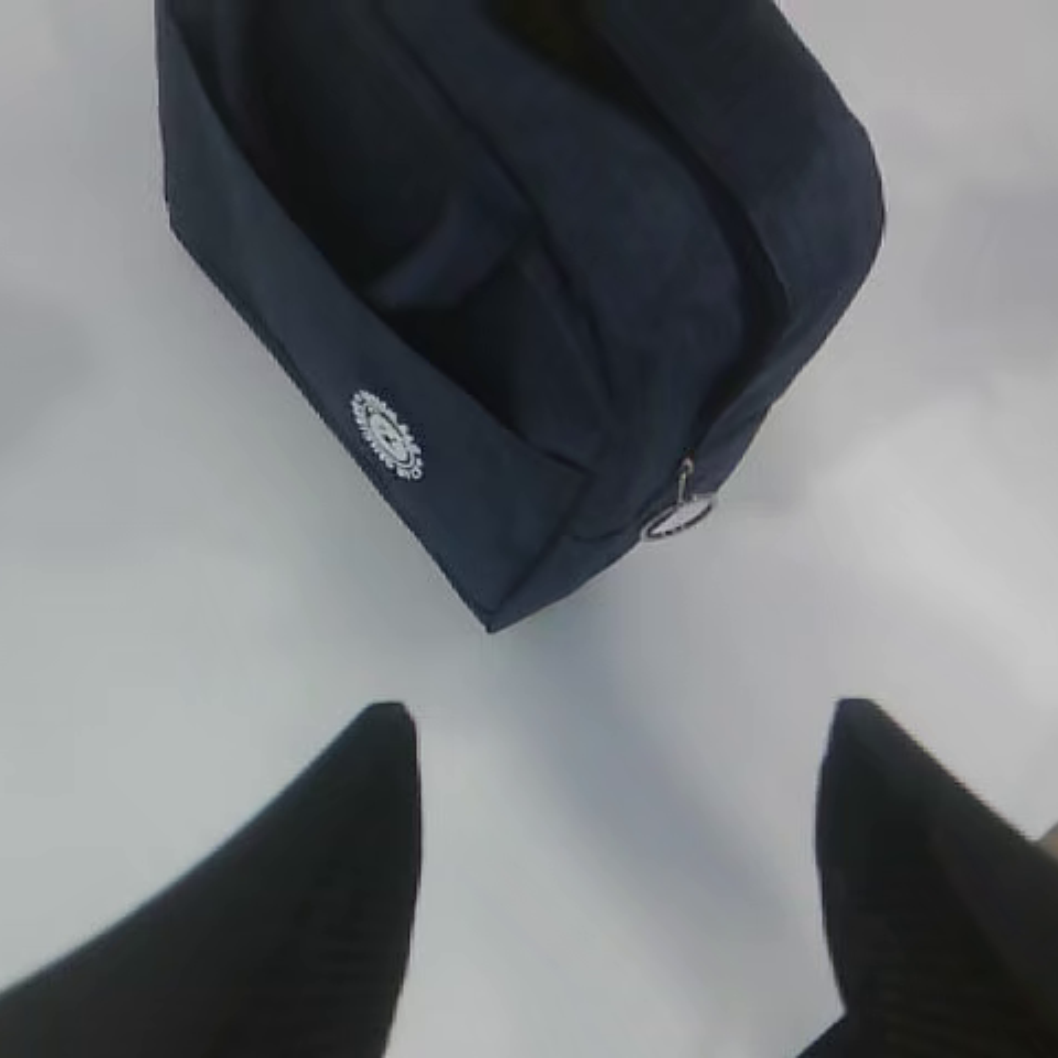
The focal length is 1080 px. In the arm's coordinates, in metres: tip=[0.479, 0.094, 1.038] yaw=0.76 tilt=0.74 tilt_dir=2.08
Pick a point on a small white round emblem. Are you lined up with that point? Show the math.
Small white round emblem: at (386, 433)
Going straight down, the gripper lands at: (430, 849)
Offset right in the image ~ -0.027 m
Offset up in the image ~ 0.114 m
Image right, in the arm's axes = (cos(yaw), sin(yaw)) = (cos(0.76), sin(0.76)) = (0.725, 0.689)
Image up, in the arm's axes = (-sin(yaw), cos(yaw)) = (-0.689, 0.725)
Move = offset right * image right + offset up * image up = -0.027 * (0.725, 0.689) + 0.114 * (-0.689, 0.725) = (-0.098, 0.064) m
Target = tip + move = (0.479, 0.094) + (-0.098, 0.064) = (0.381, 0.158) m
Distance to move = sqrt((-0.098)**2 + 0.064**2) = 0.117 m
Lined up (within 0.02 m)? 0.117 >= 0.02, so no
